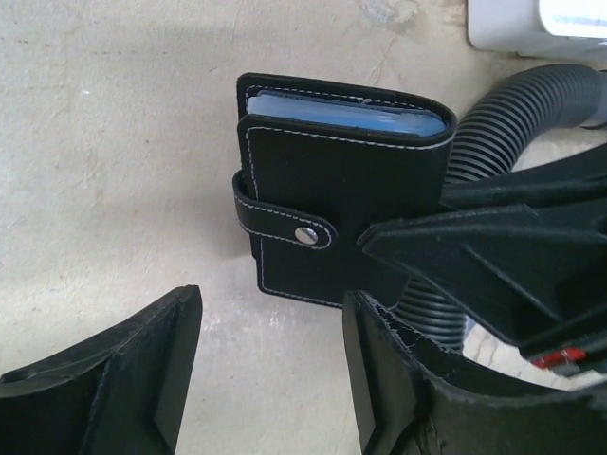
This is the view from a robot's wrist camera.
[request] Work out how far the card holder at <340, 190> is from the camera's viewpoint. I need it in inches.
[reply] about 6.0 inches
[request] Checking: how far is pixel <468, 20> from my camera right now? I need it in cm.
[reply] about 28.8 centimetres
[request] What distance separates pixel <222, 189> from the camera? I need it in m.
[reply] about 0.223 metres
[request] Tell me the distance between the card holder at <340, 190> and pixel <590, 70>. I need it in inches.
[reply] about 10.4 inches
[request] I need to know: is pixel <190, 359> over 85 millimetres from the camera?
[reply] yes
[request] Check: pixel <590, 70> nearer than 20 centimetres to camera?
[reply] no
